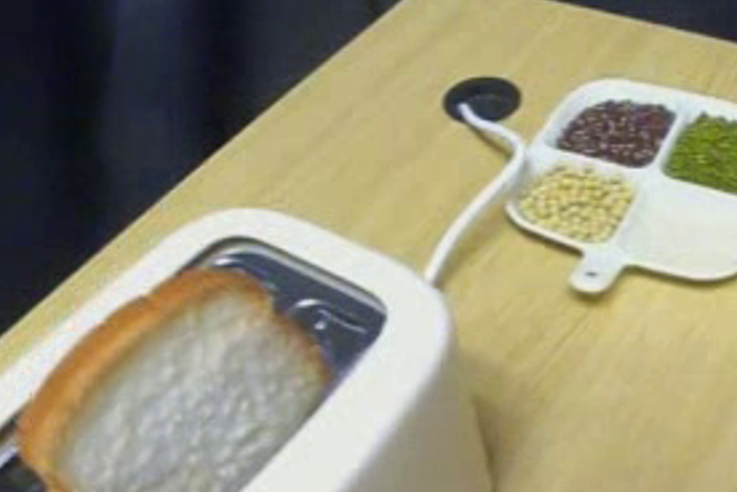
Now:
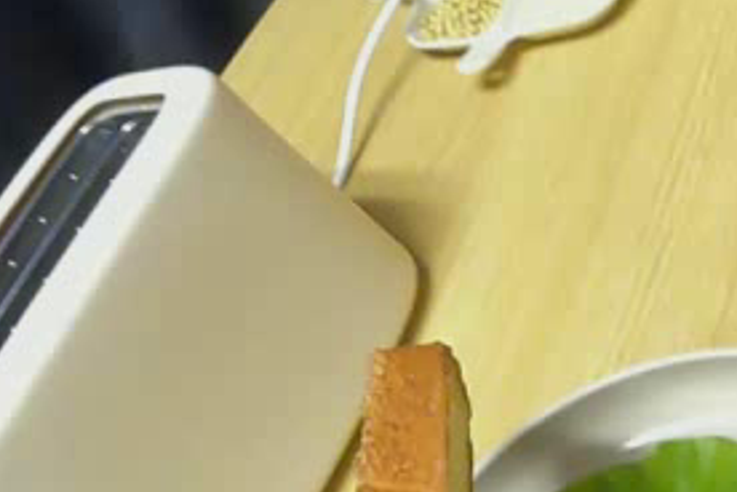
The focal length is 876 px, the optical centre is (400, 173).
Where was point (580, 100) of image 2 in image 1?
[679, 357]
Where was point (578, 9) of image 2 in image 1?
[703, 259]
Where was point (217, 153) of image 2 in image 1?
[445, 412]
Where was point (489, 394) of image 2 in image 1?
out of view
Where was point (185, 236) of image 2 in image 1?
out of view
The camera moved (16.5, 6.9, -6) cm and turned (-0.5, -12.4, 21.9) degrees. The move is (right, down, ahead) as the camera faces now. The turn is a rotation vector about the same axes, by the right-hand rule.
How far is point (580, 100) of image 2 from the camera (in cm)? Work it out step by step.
In image 1: (679, 357)
Lens distortion: too large to triangulate
Depth ≈ 44.4 cm
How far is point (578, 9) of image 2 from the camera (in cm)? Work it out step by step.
In image 1: (703, 259)
Lens distortion: too large to triangulate
Depth ≈ 47.3 cm
